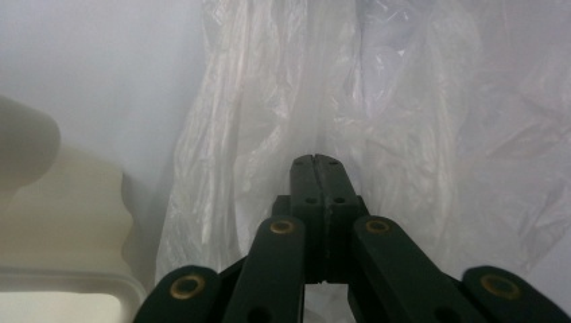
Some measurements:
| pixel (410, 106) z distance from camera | 125 mm |
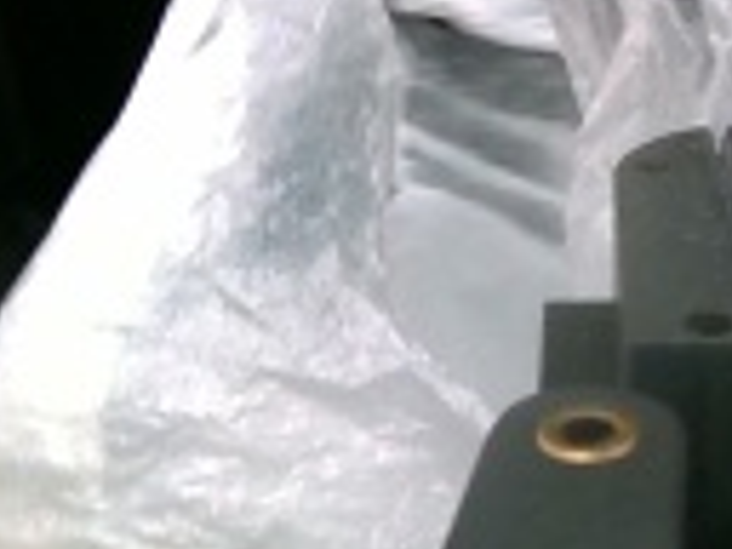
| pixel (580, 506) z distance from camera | 67 mm |
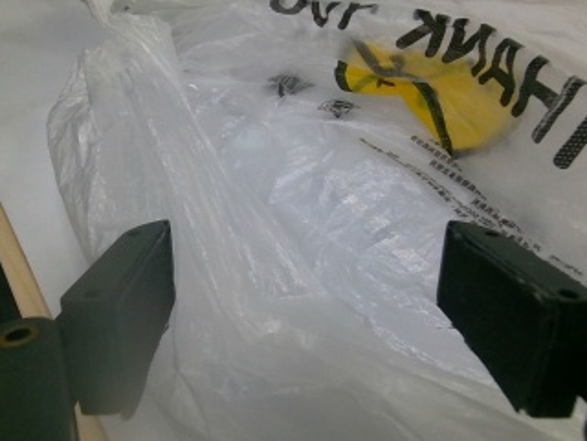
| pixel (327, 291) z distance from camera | 162 mm |
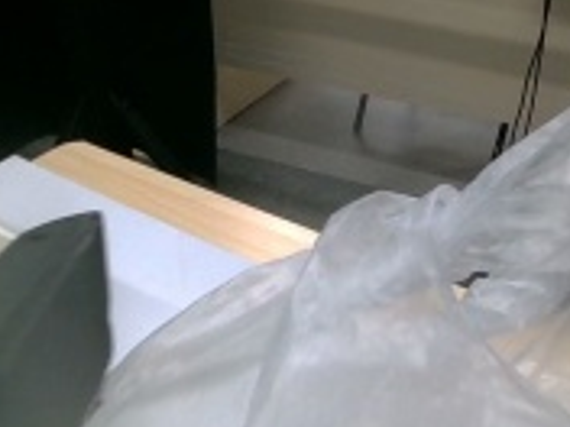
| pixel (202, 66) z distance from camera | 1523 mm |
